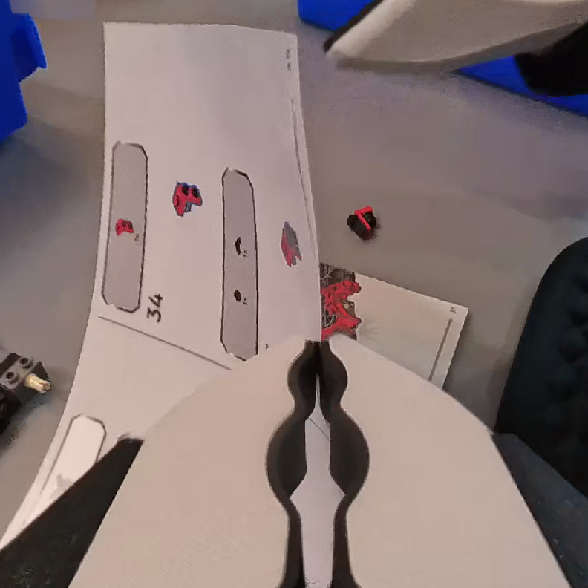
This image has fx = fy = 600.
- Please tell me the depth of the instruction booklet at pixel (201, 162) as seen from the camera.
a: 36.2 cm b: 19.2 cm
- b
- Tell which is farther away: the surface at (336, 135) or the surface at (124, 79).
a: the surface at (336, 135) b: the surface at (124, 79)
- a
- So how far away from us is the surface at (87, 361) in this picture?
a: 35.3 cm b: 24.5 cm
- b
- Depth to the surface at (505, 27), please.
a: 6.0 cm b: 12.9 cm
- b
